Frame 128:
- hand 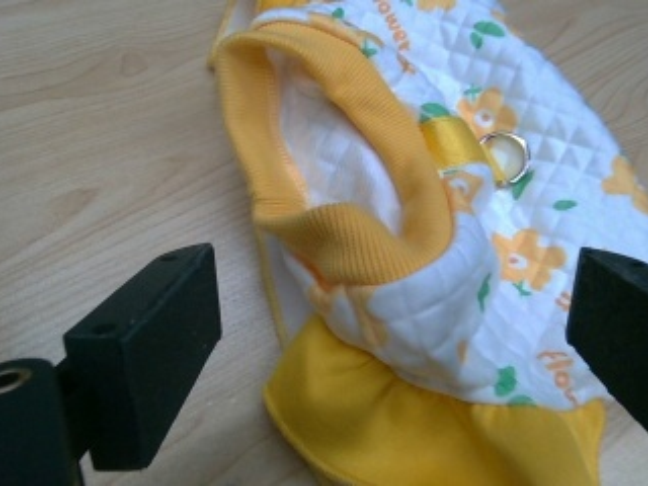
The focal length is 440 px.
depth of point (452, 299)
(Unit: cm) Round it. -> 12 cm
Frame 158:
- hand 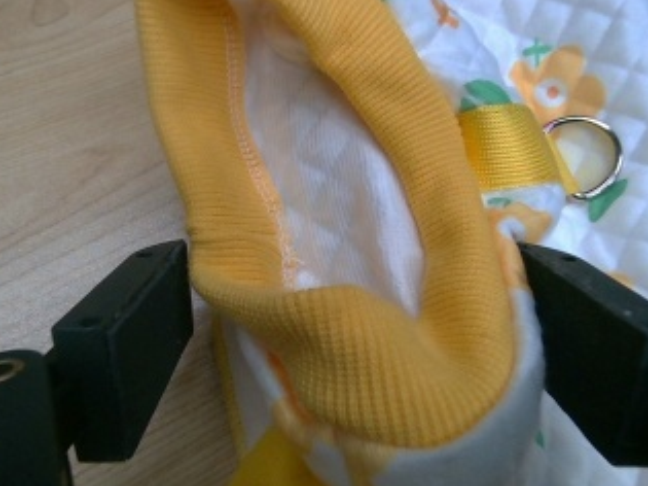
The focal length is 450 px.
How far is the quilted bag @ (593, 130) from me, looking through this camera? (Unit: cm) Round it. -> 13 cm
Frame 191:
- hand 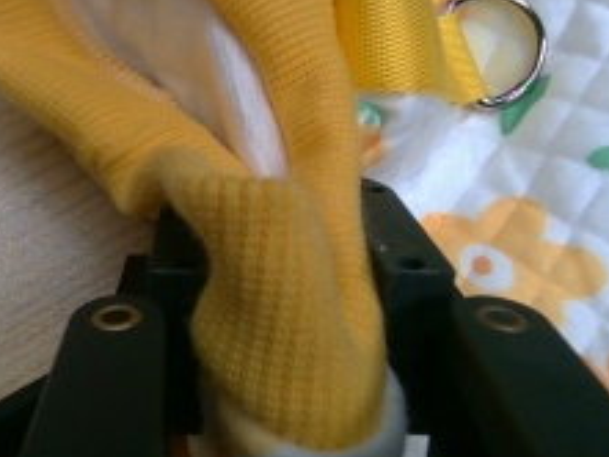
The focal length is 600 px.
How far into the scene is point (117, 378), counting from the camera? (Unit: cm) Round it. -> 6 cm
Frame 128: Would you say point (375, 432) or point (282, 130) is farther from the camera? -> Point (282, 130)
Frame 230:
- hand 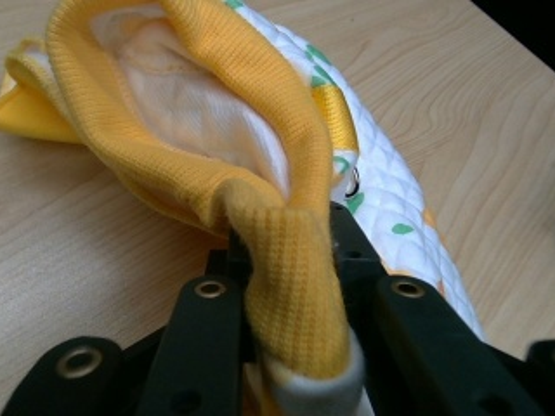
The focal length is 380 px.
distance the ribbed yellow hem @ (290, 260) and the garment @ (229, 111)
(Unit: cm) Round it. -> 4 cm
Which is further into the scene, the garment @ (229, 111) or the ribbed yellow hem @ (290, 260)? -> The garment
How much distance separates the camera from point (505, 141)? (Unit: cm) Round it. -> 28 cm
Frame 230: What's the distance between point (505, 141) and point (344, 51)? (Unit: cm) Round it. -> 13 cm
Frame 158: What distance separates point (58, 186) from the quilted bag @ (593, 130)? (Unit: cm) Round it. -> 15 cm
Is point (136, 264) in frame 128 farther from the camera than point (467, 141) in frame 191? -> Yes
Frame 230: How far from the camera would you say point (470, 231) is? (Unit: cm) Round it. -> 23 cm
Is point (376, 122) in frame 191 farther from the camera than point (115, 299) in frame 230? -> No
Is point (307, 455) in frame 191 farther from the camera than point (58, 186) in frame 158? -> No
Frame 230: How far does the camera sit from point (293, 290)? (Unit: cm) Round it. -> 6 cm
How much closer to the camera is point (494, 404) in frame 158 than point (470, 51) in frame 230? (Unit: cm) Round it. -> 26 cm
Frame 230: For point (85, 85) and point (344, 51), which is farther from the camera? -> Point (344, 51)
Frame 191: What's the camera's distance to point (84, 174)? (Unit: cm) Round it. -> 11 cm
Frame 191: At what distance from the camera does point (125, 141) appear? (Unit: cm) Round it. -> 8 cm
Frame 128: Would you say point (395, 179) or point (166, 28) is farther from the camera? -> Point (166, 28)
